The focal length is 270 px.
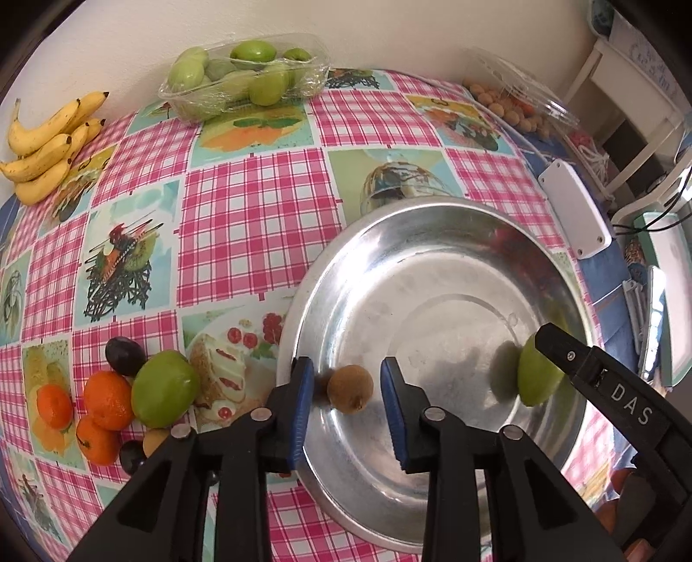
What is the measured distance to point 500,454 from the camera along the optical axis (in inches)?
2.27

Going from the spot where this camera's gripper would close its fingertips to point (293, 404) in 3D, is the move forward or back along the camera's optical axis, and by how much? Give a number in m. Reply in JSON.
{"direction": "back", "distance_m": 0.048}

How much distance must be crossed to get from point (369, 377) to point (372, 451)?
51 mm

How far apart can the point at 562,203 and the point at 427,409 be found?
1.001ft

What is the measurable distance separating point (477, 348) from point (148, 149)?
1.201 ft

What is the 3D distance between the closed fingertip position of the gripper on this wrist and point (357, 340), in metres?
0.03

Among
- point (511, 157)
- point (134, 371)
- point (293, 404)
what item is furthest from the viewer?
point (511, 157)

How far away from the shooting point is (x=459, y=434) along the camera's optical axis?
6.5cm

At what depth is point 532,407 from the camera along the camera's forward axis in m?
0.14

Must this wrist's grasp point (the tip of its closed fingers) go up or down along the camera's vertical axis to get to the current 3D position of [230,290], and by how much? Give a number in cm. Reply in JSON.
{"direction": "up", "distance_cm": 3.9}

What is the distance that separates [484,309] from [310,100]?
10.92 inches

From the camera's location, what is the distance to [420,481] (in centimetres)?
13.6

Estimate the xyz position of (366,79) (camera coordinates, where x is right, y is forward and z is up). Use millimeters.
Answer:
(29, 265, 290)

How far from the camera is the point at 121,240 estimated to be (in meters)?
0.16

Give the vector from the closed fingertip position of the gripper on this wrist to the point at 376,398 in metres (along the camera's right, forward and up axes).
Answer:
(0.019, 0.021, -0.026)

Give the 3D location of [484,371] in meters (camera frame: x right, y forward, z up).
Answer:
(0.099, 0.164, -0.052)

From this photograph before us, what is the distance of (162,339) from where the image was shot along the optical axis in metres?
0.15

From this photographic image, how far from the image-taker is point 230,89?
0.18 m

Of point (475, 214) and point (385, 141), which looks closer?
point (475, 214)

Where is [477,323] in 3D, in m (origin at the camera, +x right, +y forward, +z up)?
(0.096, 0.174, -0.019)

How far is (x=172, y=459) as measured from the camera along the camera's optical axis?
0.05m

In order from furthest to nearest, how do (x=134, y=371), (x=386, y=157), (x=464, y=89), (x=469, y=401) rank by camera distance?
1. (x=464, y=89)
2. (x=386, y=157)
3. (x=469, y=401)
4. (x=134, y=371)

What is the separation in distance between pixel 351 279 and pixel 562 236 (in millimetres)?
258

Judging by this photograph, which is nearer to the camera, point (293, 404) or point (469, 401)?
point (293, 404)

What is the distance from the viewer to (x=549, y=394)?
133 millimetres

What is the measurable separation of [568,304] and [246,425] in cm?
23.2
